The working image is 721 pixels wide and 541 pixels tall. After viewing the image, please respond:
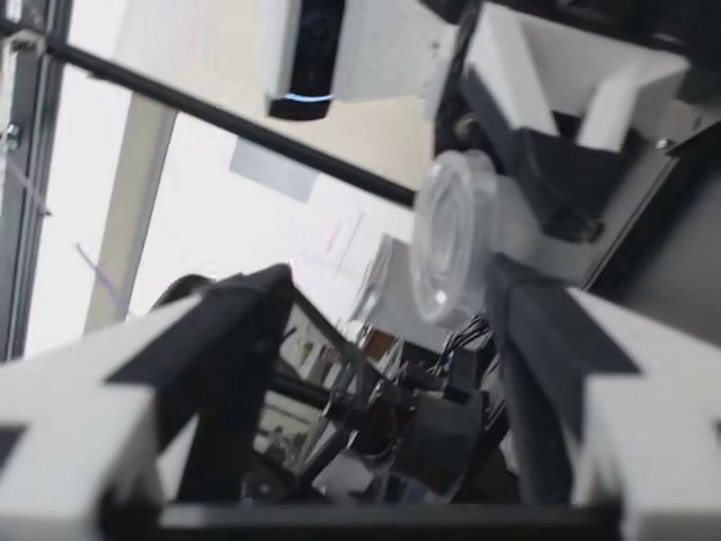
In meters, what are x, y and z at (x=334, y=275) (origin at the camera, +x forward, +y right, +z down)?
(2.609, -0.084, -0.020)

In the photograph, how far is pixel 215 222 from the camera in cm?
260.8

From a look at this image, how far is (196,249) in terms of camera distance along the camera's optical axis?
266.9cm

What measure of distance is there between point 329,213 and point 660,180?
1.966 meters

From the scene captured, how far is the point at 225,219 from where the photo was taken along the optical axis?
2.593 m

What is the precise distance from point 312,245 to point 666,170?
2.031m

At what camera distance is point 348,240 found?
2547 millimetres

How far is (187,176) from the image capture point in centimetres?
255.6

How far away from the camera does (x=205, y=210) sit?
8.514 feet

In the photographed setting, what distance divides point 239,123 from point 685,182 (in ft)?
1.685

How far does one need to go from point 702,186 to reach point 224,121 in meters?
0.543

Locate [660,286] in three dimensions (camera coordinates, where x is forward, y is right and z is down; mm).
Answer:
(557, 236, 5)

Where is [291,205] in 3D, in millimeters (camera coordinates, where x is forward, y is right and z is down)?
(2530, -232, -265)

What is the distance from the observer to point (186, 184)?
8.432 ft

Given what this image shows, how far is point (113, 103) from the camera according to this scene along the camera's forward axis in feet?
8.293

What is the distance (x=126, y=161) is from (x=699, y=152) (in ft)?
7.727

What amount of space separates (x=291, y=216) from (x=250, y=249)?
207 millimetres

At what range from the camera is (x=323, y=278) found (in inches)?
103.22
